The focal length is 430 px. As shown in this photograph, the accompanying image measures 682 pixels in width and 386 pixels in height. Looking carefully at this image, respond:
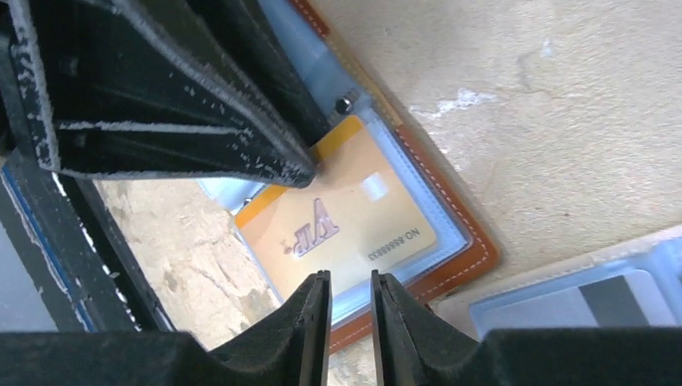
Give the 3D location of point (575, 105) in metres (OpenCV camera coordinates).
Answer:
(0.069, -0.026, 0.124)

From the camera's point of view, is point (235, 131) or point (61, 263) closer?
point (235, 131)

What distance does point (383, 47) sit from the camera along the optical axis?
152 mm

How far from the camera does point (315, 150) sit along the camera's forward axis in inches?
6.60

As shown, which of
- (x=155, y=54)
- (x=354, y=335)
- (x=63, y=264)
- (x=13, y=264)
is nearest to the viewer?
(x=155, y=54)

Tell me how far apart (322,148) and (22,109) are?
9.2 cm

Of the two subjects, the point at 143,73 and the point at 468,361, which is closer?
the point at 468,361

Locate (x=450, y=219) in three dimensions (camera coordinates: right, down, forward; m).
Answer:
(0.038, 0.009, 0.148)

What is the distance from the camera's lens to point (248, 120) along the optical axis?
12.9cm

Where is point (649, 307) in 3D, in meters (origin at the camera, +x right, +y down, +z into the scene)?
(0.089, 0.033, 0.121)

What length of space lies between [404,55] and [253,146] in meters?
0.061

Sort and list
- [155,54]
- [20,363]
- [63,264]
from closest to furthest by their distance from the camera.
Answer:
[20,363] → [155,54] → [63,264]

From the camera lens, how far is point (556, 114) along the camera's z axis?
0.128 meters

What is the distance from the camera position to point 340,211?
0.169m

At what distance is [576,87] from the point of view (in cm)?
12.2

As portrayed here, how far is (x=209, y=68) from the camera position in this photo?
0.357ft

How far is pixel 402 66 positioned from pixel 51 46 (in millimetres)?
102

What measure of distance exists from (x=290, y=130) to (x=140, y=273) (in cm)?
20.0

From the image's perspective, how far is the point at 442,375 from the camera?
0.142 feet

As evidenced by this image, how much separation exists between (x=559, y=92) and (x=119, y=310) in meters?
0.309

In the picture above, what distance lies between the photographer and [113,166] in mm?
135

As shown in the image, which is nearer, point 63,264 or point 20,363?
point 20,363

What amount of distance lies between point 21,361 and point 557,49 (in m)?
0.136
